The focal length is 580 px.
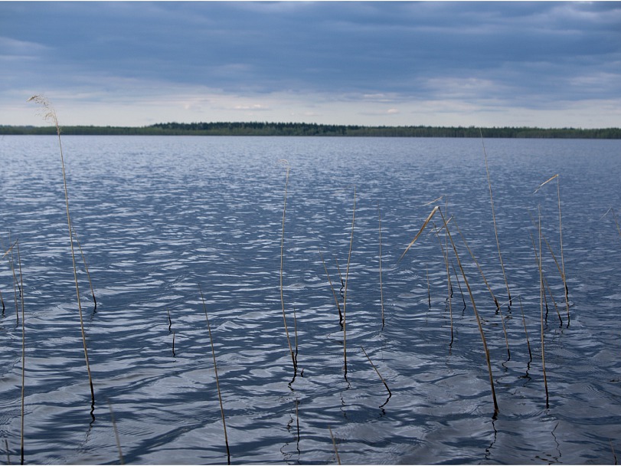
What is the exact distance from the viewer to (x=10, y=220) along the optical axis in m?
23.6

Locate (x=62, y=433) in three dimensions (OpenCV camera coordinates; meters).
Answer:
(-3.02, 2.44, 7.00)

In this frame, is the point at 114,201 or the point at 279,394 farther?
the point at 114,201

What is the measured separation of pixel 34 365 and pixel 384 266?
33.4ft

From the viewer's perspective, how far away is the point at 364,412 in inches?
304

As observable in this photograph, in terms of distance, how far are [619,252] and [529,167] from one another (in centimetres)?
4461

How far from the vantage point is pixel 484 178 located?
4682 cm

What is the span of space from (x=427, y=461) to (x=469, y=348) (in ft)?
12.8

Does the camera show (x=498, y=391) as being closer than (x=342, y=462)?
No

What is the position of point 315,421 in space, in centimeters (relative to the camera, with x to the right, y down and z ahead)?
(7, 242, 746)

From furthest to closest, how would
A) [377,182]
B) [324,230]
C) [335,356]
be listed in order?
1. [377,182]
2. [324,230]
3. [335,356]

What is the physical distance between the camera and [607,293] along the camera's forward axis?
13.8 metres

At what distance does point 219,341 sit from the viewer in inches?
407

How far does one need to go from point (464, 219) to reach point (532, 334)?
1485cm

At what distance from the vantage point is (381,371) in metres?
9.12

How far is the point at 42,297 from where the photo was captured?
12.8 metres

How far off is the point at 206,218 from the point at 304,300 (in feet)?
42.2

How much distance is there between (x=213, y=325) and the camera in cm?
1120

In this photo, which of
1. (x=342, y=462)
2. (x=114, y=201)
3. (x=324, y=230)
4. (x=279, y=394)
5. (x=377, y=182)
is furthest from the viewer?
(x=377, y=182)

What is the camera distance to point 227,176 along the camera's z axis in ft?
156

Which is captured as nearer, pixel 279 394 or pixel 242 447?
pixel 242 447

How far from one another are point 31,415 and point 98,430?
103 centimetres

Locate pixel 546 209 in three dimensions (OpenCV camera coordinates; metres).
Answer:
(11.78, -1.17, 29.17)
